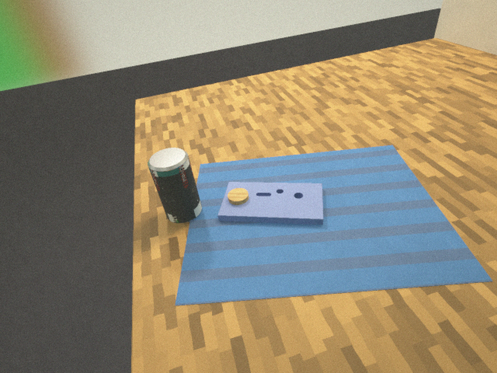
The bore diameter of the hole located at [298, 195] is 17 millimetres.
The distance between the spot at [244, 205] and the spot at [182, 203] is 108 millimetres.
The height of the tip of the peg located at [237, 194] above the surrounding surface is 9 millimetres.
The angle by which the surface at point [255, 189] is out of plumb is 89 deg.
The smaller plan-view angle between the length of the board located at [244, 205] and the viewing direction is 76 deg.
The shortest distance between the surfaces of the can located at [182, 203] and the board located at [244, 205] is 37 millimetres.
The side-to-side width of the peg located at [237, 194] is 38 millimetres.
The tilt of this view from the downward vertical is 52 deg.
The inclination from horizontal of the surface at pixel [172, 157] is 0 deg.
